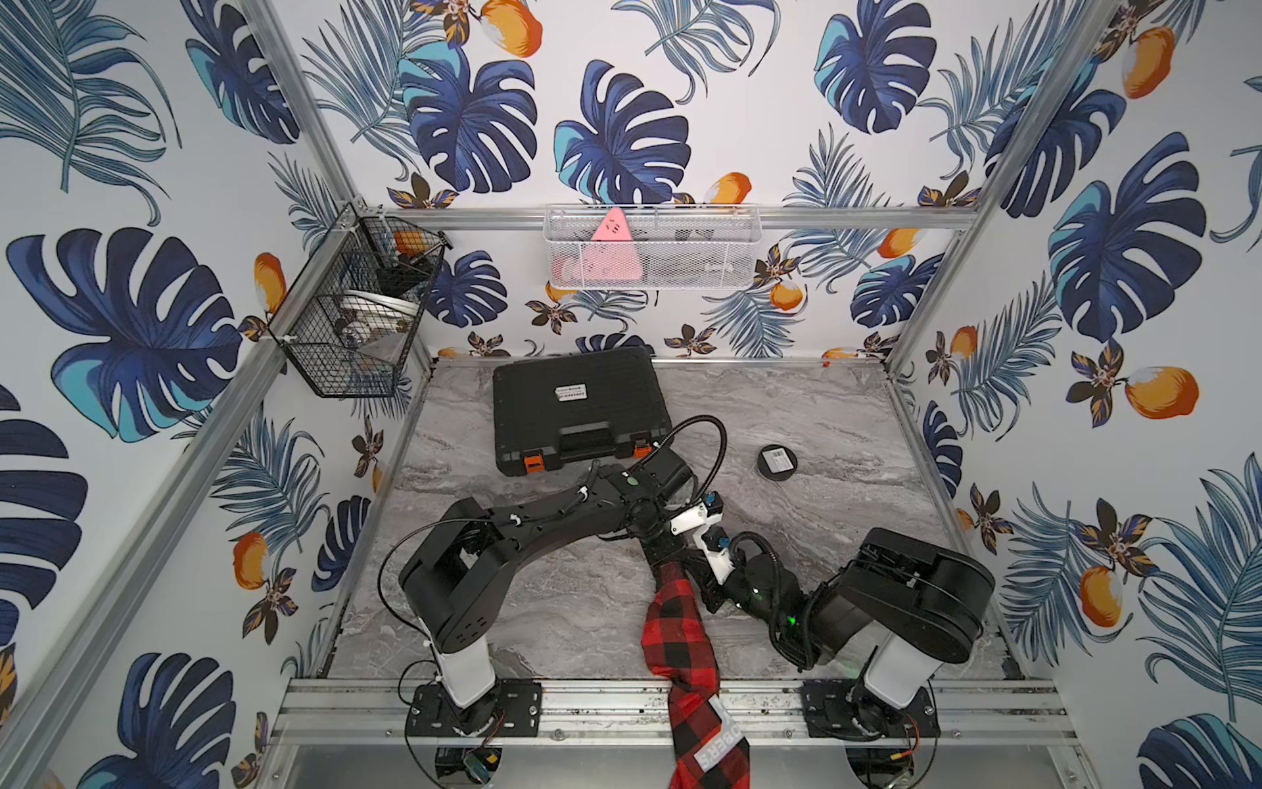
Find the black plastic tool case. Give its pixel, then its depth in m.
(551, 413), 1.073 m
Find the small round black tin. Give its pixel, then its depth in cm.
(777, 463), 103.2 cm
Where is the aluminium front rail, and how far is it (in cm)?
(309, 712), 77.2 cm
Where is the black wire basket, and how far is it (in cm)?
(346, 327), 85.1 cm
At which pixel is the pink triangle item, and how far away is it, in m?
(612, 250), 0.939 m
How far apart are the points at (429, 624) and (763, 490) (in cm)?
71.9
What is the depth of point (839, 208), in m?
0.955
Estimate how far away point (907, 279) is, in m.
1.091
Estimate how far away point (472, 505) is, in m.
0.504
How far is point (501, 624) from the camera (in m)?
0.847
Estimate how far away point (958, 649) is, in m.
0.458
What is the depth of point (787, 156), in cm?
88.0
